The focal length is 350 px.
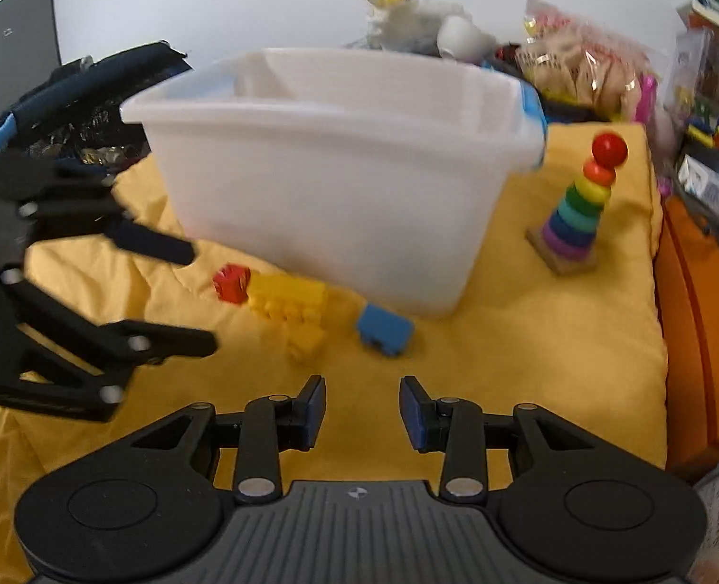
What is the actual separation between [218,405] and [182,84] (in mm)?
235

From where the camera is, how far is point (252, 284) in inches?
8.29

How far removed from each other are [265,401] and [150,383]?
0.135m

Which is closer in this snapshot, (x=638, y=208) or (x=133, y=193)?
(x=638, y=208)

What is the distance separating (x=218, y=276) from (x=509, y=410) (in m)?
0.198

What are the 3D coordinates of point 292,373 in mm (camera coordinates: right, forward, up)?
(-38, 194, -46)

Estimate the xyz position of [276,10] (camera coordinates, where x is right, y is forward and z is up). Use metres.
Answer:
(-0.203, 0.637, 0.681)

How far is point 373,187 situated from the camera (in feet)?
0.549

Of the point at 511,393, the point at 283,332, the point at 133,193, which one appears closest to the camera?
the point at 511,393

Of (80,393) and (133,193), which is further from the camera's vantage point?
(133,193)

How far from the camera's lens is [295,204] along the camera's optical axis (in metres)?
0.196

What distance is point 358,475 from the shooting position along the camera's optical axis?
0.154 m

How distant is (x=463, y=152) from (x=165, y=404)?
0.200 m

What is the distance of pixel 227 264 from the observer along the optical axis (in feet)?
0.752

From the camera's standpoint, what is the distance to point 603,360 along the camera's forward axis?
192 mm

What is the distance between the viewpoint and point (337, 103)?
0.287 metres

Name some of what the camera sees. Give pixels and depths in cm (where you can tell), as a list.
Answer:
- little blue block (384, 331): 19.6 cm
- red block (232, 284): 21.7 cm
- white bin (329, 182): 17.4 cm
- yellow cloth (534, 362): 19.5 cm
- rainbow ring stacker (576, 210)

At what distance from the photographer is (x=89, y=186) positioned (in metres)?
0.120
